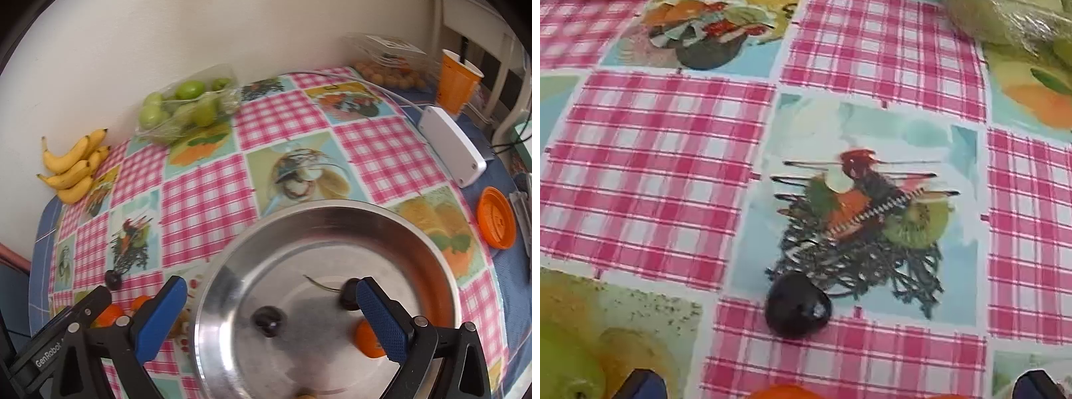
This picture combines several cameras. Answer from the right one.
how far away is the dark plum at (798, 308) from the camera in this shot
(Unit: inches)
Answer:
It's 6.8 inches away.
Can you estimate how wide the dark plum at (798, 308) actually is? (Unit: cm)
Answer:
2.6 centimeters
